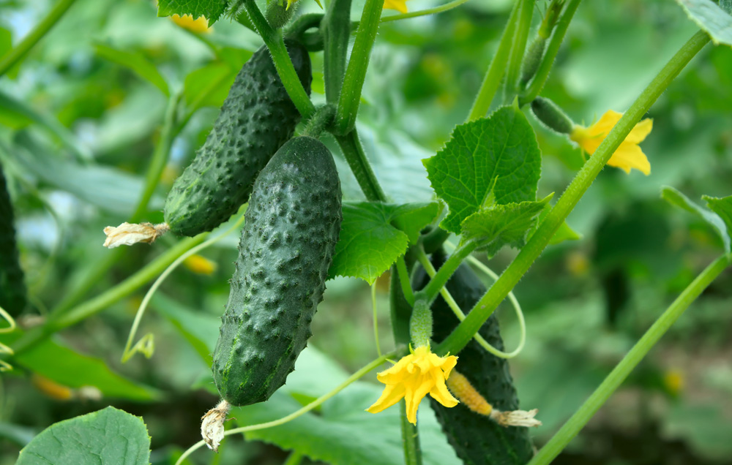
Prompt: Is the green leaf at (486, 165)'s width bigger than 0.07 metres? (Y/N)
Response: N

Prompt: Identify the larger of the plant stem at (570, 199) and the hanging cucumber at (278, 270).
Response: the plant stem

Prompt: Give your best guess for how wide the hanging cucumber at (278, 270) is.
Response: around 0.033 metres

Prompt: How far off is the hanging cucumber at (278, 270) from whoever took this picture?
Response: around 0.373 metres

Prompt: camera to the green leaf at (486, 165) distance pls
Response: around 0.399 metres

